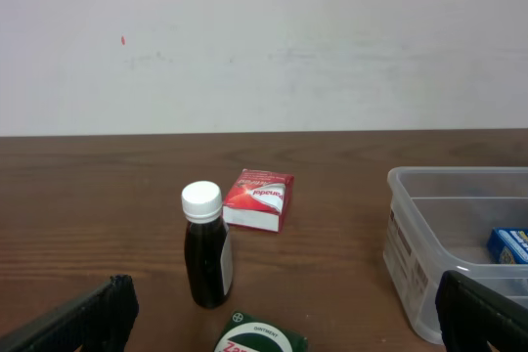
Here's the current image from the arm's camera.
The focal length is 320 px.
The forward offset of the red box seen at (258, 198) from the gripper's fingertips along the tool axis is 10 inches.
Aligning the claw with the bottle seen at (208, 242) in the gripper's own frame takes 2 inches left and 3 inches down.
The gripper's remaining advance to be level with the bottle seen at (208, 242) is 5 inches.
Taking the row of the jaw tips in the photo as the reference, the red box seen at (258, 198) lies above it.
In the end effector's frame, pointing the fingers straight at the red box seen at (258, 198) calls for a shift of 1 inch to the left and 4 inches down.
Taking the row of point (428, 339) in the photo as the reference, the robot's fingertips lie above it.
